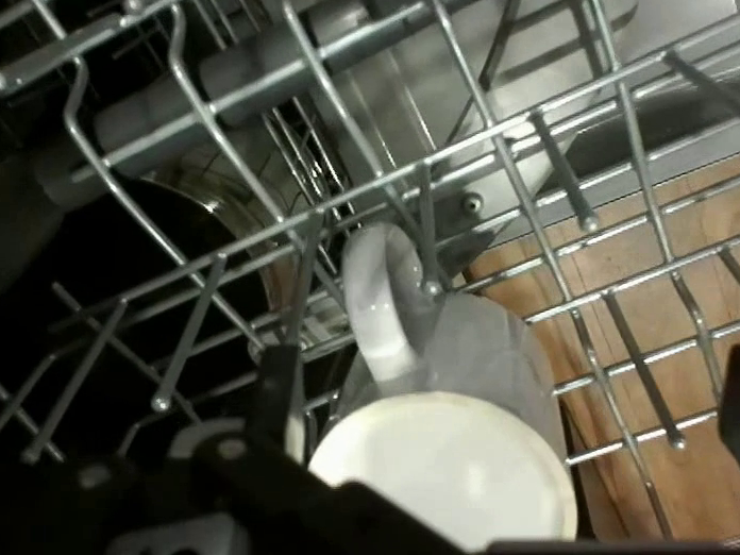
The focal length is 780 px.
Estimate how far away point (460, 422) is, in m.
0.215
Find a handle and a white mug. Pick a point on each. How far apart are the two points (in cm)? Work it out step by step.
Handle: pixel (383, 270), depth ~ 23.3 cm
White mug: pixel (444, 435), depth ~ 21.6 cm
Gap in the image plane ~ 4.9 cm
Depth gap = 23.3 - 21.6 = 1.7 cm
Straight-line distance = sqrt(gap in the image plane**2 + depth gap**2) = sqrt(4.9**2 + 1.7**2) = 5.2 cm
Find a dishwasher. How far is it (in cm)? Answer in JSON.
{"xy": [66, 121], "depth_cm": 25.1}
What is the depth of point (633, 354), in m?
0.271
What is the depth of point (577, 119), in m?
0.261
